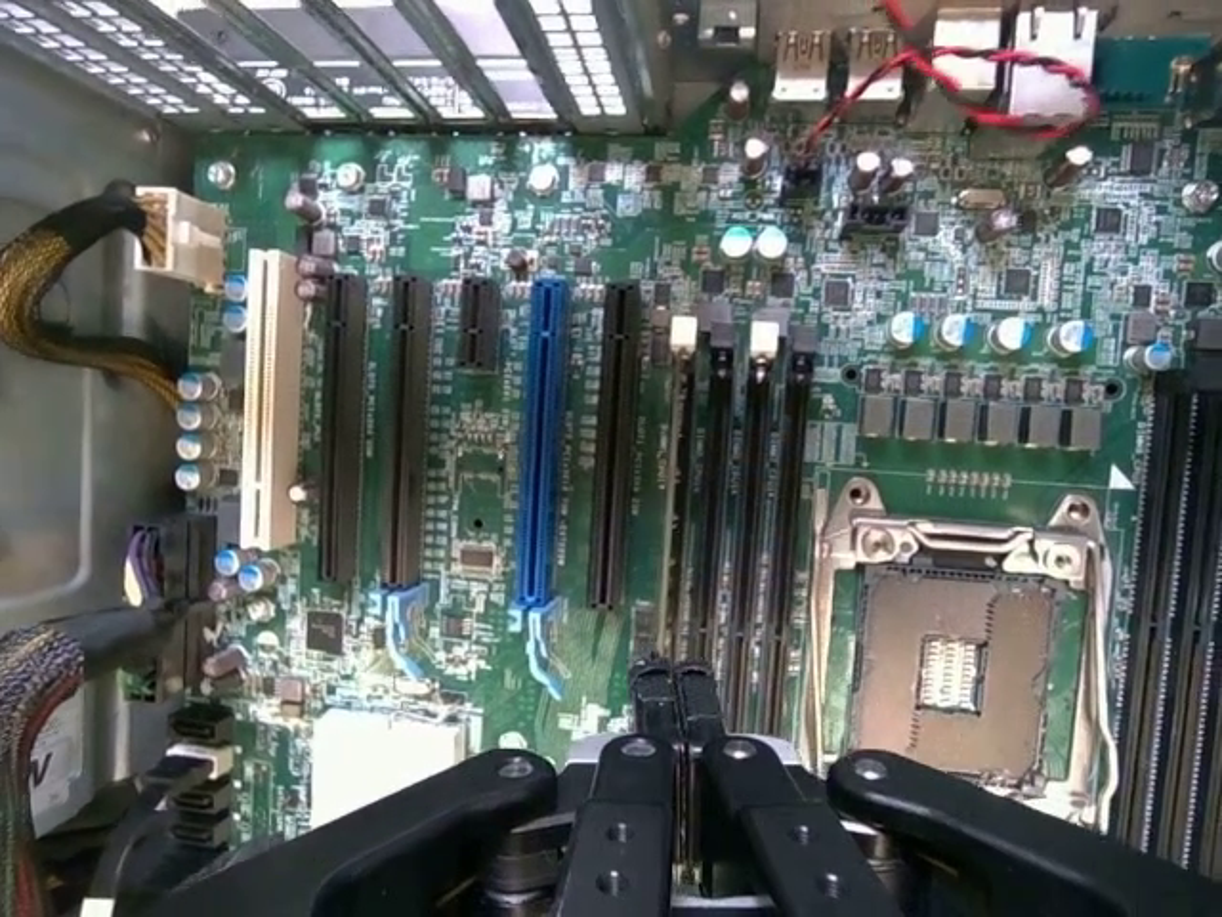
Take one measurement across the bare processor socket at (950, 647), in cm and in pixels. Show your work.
Real span ≈ 7.5 cm
Edge pixels: (813, 637), (1101, 658)
Span in pixels = sqrt((1101 - 813)^2 + (658 - 637)^2) = 289 px
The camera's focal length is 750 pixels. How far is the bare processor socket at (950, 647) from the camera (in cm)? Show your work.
Distance from the camera = focal length * real span / span in pixels = 750 * 7.5 / 289 = 19.5 cm
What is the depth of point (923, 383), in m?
0.201
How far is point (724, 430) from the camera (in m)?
0.206
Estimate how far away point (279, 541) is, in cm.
22.1
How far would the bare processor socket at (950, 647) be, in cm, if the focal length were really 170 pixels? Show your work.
Distance from the camera = focal length * real span / span in pixels = 170 * 7.5 / 289 = 4.4 cm
